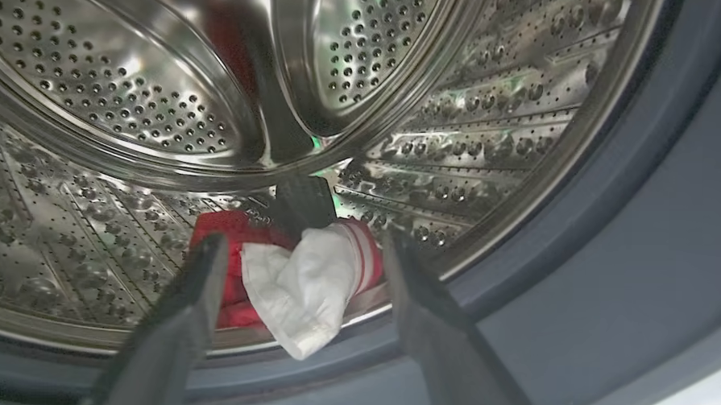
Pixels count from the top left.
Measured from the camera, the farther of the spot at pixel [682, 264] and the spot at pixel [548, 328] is the spot at pixel [548, 328].
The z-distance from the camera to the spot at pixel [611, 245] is 0.166 m.
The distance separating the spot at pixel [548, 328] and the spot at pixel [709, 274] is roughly 0.063 m.
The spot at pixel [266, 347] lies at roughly 0.225 m from the camera.
